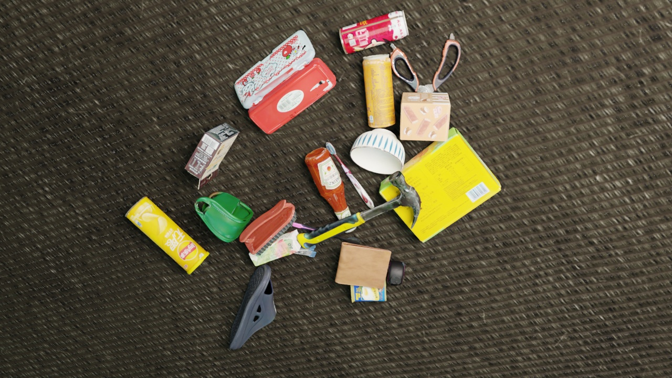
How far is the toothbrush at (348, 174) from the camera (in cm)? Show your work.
Edges: (325, 142), (373, 207)
Actual size across the line of sight ≈ 18.4 cm
Size in the image = √((373 − 325)² + (207 − 142)²) = 81 px
Focal length ≈ 480 px
Depth = focal length × actual size ÷ size in the image = 480 × 18.4 ÷ 81 = 109.0 cm
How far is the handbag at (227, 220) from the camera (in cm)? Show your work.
Edges: (198, 198), (242, 231)
Actual size across the line of sight ≈ 12.8 cm
Size in the image = √((242 − 198)² + (231 − 198)²) = 55 px
Depth = focal length × actual size ÷ size in the image = 480 × 12.8 ÷ 55 = 111.7 cm
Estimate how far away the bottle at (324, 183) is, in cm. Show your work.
Edges: (313, 150), (345, 217)
Actual size across the line of sight ≈ 17.0 cm
Size in the image = √((345 − 313)² + (217 − 150)²) = 74 px
Depth = focal length × actual size ÷ size in the image = 480 × 17.0 ÷ 74 = 110.3 cm
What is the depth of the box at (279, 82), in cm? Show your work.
Edges: (249, 118), (323, 61)
Actual size across the line of sight ≈ 19.9 cm
Size in the image = √((323 − 249)² + (118 − 61)²) = 93 px
Depth = focal length × actual size ÷ size in the image = 480 × 19.9 ÷ 93 = 102.7 cm
